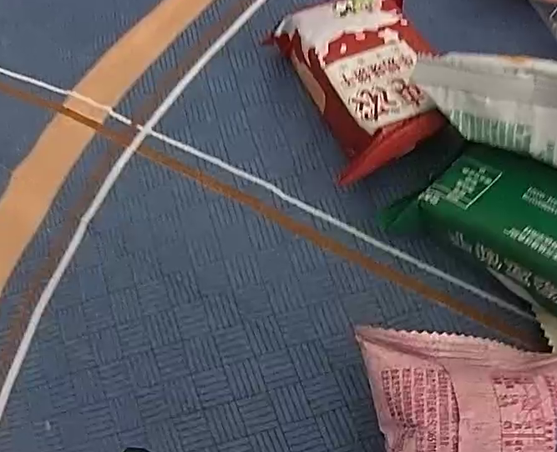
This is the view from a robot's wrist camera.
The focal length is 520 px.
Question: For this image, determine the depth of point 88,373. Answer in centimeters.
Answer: It's 15.3 centimeters away.

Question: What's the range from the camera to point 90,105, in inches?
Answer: 7.7 inches, roughly.

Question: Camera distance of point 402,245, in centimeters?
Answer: That's 15.8 centimeters.

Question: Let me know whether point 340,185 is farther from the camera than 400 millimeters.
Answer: no

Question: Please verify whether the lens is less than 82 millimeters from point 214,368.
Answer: no

